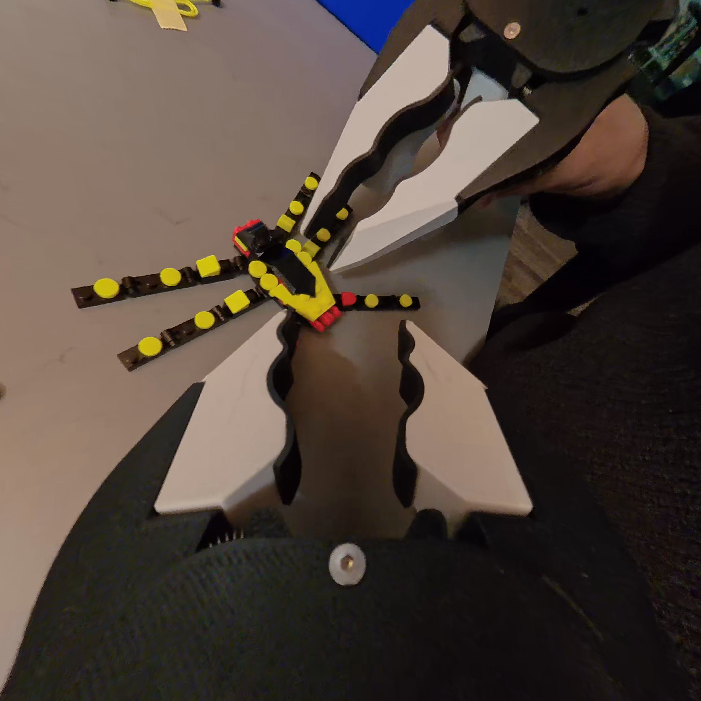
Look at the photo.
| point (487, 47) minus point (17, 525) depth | 24 mm |
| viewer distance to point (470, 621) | 44 mm |
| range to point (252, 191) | 185 mm |
